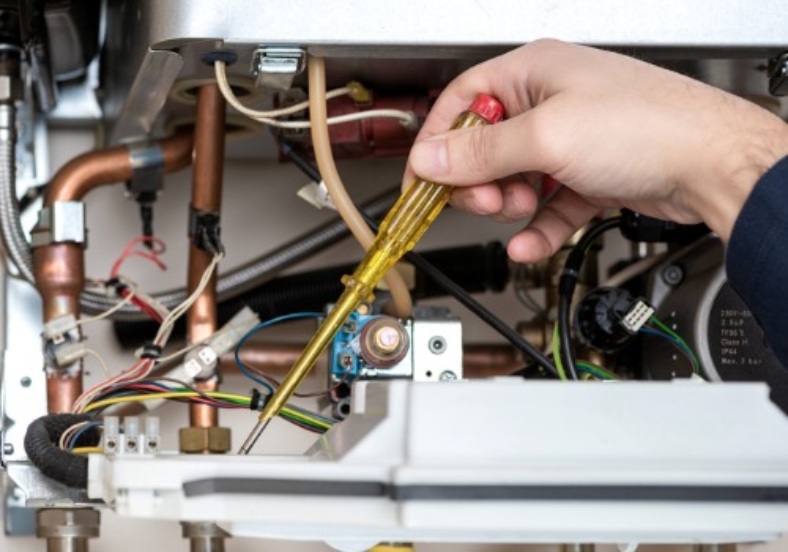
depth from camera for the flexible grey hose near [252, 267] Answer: 1.082 meters
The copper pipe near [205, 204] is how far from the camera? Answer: 1.009 meters
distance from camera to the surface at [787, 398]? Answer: 0.974 meters
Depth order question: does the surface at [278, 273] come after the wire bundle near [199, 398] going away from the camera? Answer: Yes
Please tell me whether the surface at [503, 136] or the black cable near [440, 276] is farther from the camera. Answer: The black cable near [440, 276]
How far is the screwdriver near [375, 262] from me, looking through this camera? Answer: 0.882 meters
